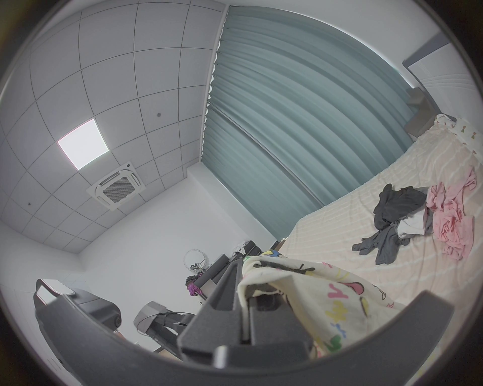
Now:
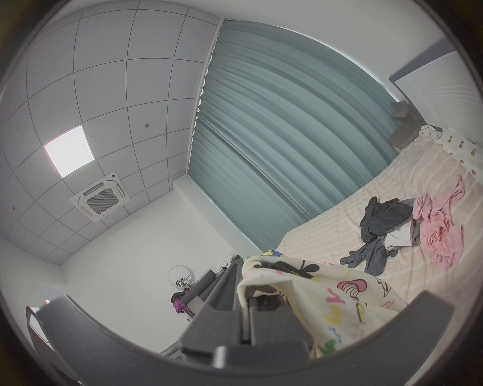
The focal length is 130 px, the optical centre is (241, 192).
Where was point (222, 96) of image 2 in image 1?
[232, 82]
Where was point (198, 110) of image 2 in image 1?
[209, 97]
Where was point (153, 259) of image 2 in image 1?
[169, 244]
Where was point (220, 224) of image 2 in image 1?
[234, 210]
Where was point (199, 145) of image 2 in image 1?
[212, 132]
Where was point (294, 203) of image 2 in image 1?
[308, 189]
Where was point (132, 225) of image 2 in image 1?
[148, 212]
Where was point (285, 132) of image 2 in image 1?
[299, 116]
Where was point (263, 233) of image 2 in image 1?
[275, 219]
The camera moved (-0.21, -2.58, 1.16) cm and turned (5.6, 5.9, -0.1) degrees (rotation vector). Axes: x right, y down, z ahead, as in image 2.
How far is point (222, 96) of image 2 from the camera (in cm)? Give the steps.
In image 1: (232, 82)
Lens distortion: too large to triangulate
Depth ~ 164.9 cm
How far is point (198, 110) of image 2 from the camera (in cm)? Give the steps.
In image 1: (209, 97)
Lens distortion: too large to triangulate
Depth ~ 207.9 cm
